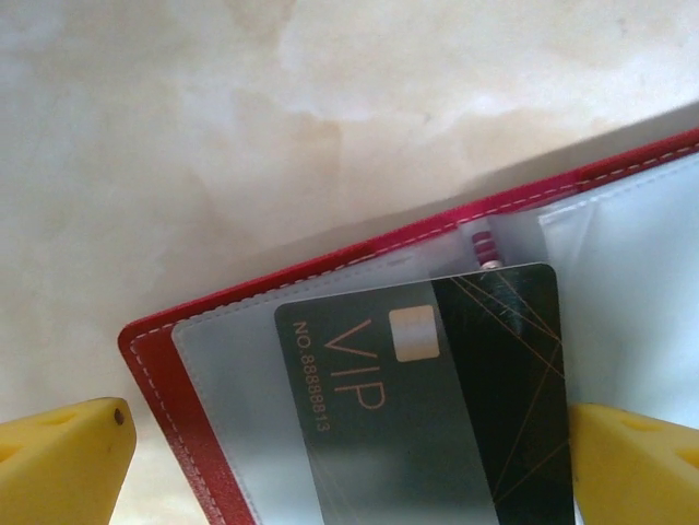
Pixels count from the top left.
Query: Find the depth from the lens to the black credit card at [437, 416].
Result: Close to 87 millimeters.
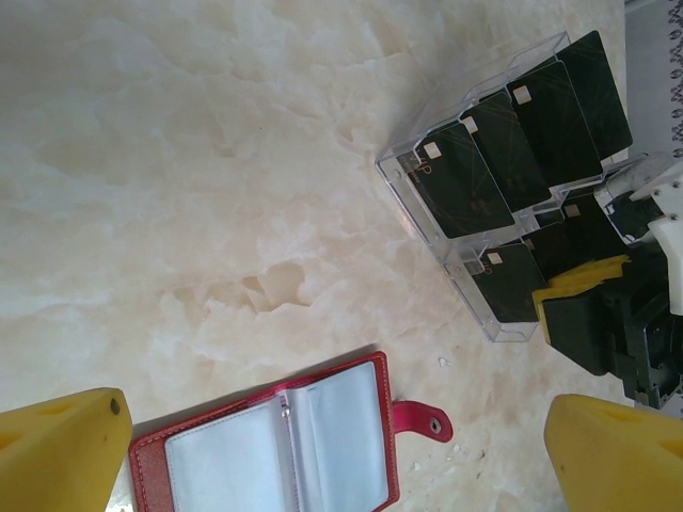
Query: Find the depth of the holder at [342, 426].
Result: Close to 255 millimeters.
